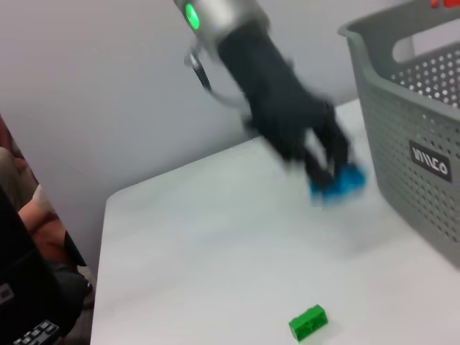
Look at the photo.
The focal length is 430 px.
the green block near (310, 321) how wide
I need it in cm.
1.7
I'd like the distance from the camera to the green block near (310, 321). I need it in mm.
370
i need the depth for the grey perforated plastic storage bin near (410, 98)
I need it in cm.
33.4
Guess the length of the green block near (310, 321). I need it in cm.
3.4
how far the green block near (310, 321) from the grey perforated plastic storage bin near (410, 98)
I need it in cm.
19.8
